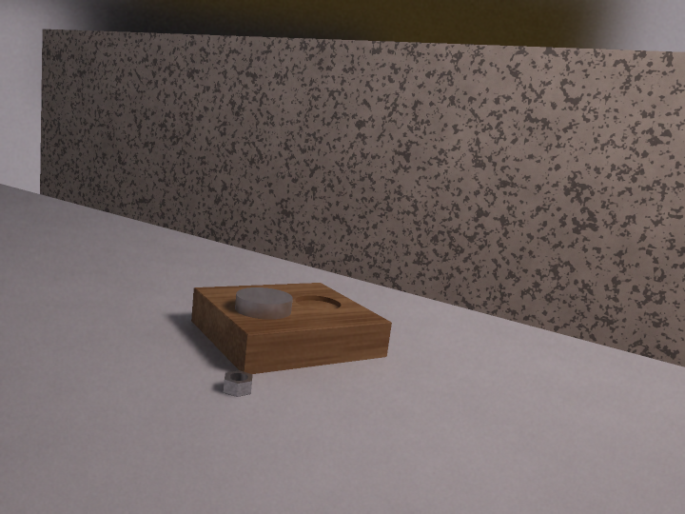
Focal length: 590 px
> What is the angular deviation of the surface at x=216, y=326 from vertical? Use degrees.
0
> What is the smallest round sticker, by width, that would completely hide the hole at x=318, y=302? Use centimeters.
2.8
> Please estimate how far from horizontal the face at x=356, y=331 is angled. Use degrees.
90
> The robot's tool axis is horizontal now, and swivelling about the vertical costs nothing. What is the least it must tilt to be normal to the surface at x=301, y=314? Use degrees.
90
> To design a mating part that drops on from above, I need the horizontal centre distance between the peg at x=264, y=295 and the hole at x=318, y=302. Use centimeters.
4.1
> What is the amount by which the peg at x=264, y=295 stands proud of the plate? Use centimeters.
0.9
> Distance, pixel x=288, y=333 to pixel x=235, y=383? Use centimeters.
4.4
